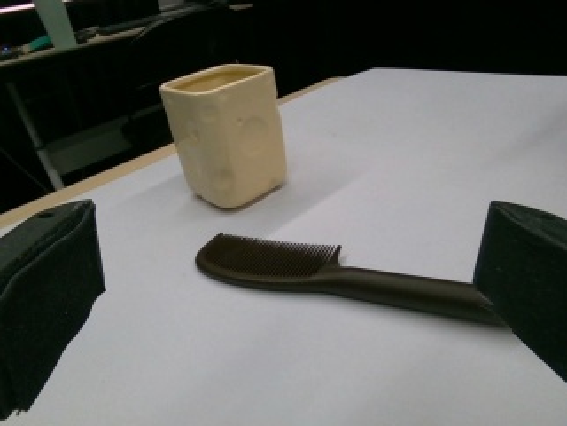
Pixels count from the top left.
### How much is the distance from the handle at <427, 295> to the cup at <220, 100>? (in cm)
Best guess: 20.0 cm.

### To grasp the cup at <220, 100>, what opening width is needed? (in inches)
3.8 in, roughly.

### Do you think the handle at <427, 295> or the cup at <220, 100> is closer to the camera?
The handle sits closer.

